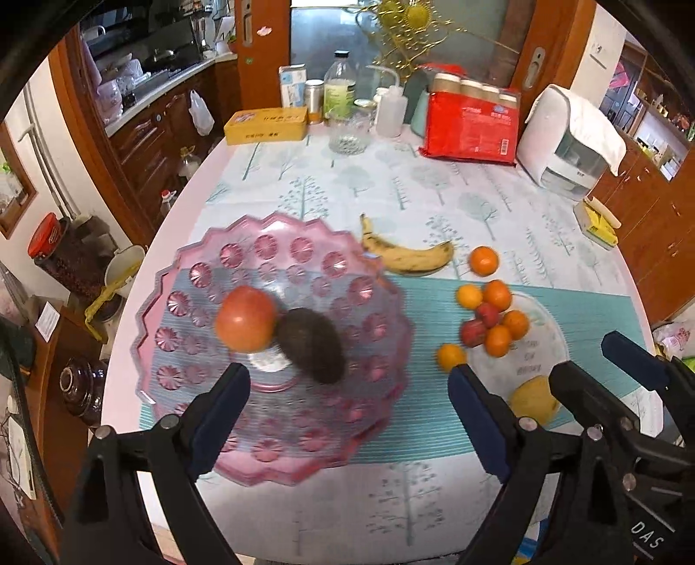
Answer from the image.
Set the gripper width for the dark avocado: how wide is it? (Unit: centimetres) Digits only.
5.3
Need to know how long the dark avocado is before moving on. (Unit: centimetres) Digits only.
8.0
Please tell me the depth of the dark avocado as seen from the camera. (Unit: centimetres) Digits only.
24.1
